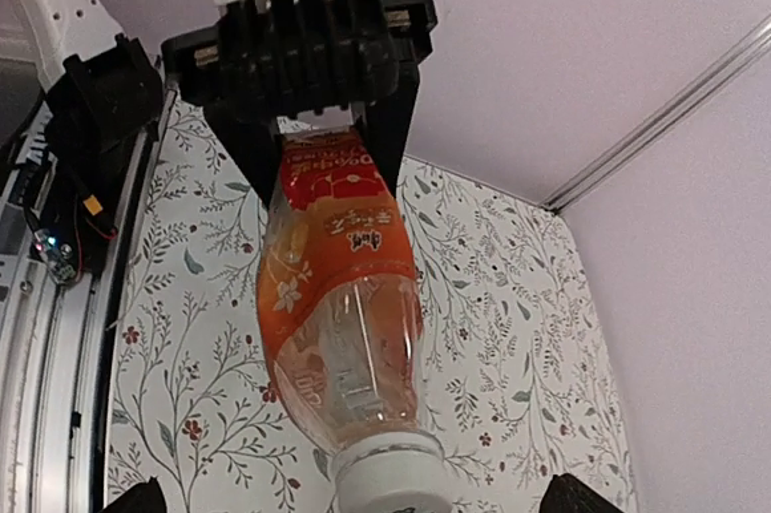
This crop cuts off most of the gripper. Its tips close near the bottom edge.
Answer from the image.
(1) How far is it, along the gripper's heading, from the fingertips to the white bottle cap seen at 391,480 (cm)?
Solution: The white bottle cap seen at 391,480: 0.7 cm.
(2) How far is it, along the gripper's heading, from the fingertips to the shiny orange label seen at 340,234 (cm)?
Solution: The shiny orange label seen at 340,234: 6.4 cm.
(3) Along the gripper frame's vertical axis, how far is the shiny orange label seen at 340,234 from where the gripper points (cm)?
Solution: Shift 4.2 cm up.
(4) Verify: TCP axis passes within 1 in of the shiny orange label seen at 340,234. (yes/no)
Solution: no
